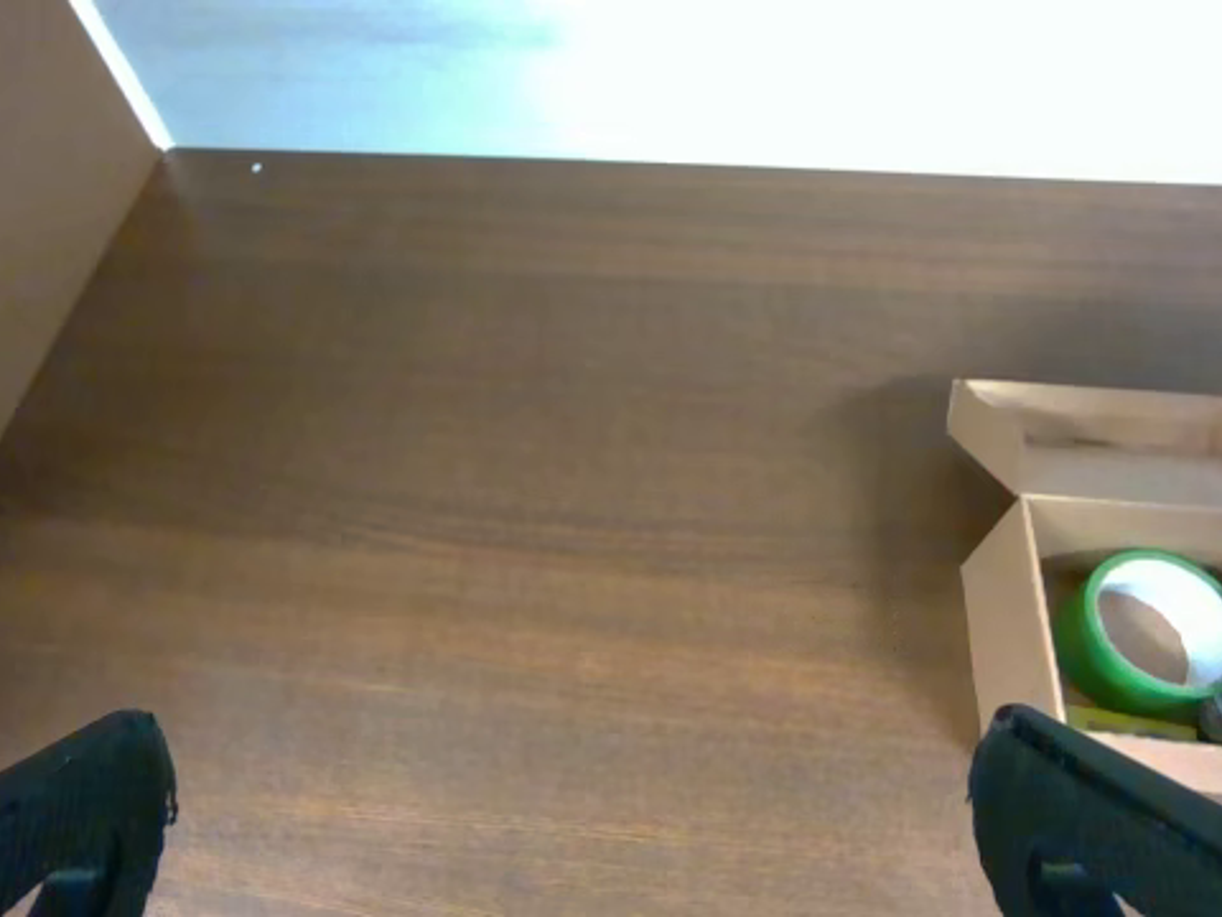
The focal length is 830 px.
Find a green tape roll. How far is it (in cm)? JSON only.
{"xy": [1154, 576], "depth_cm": 51.2}
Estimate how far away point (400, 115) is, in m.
0.78
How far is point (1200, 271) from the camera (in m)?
0.69
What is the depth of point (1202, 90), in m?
0.67
